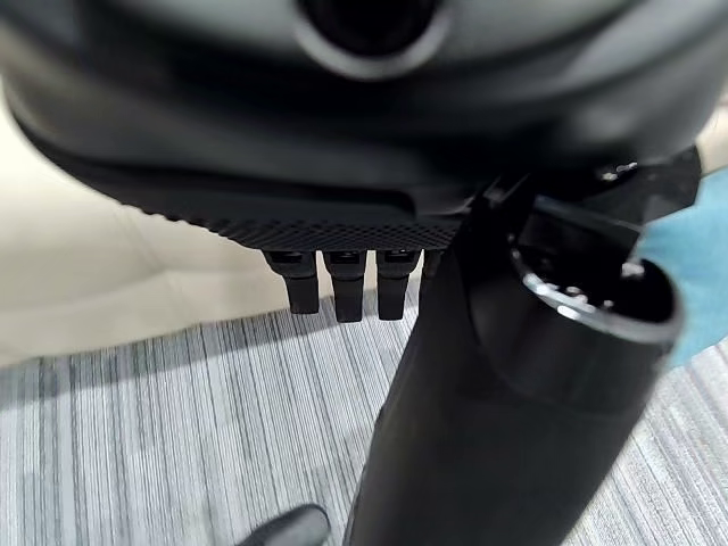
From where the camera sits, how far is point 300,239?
0.289 feet

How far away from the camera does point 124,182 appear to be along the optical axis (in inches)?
2.39

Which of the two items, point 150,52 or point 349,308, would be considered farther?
point 349,308

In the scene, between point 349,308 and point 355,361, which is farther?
point 355,361

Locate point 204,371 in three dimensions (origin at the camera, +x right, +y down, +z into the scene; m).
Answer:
(-0.312, 0.150, 0.611)

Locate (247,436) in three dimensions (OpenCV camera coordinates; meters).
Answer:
(-0.227, 0.256, 0.589)

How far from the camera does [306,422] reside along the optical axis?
610 mm

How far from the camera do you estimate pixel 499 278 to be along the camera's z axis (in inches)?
2.39

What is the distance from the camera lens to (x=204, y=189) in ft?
0.21

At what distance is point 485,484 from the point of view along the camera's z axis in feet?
0.23

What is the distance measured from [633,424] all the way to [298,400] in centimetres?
61.6

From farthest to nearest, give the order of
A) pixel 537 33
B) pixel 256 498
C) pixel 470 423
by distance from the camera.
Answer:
1. pixel 256 498
2. pixel 470 423
3. pixel 537 33

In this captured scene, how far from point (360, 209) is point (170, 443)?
0.67 m

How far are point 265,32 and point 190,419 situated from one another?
0.67 metres

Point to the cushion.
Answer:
[696, 258]

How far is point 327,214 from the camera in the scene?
0.236 ft

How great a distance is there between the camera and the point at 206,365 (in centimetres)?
61.4

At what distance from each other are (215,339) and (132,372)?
0.458ft
